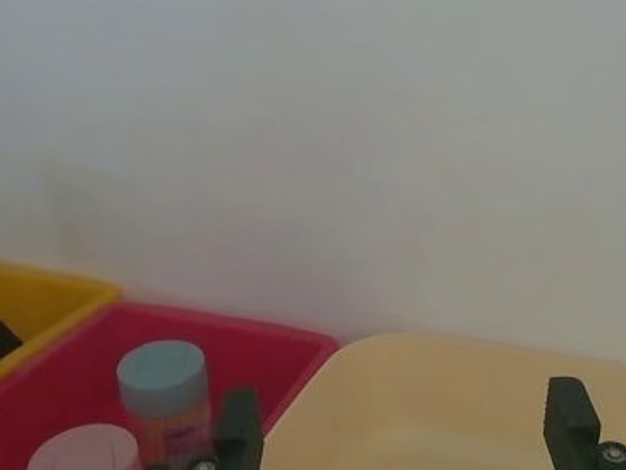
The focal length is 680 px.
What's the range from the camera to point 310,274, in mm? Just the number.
458

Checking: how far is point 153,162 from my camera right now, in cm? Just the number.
47.7

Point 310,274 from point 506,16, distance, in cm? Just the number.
20.6

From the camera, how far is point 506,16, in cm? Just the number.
33.9

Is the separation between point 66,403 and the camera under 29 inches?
yes

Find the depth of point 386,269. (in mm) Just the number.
430

